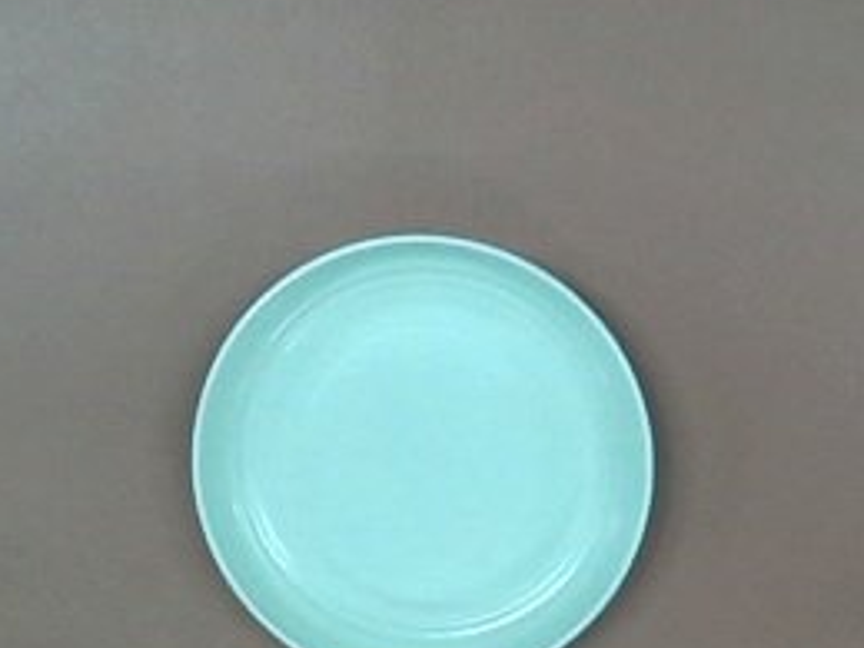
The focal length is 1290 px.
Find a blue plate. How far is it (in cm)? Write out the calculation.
Pixel: (423, 450)
Edge pixels: (194, 463), (652, 463)
Span in the image = 652 - 194 = 458 px
Physical span ≈ 19.8 cm
Depth = focal length × physical span / span in the image = 1290 × 19.8 / 458 = 55.8 cm
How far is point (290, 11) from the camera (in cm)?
55.1
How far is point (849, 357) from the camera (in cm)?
56.5
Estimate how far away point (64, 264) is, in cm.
57.0
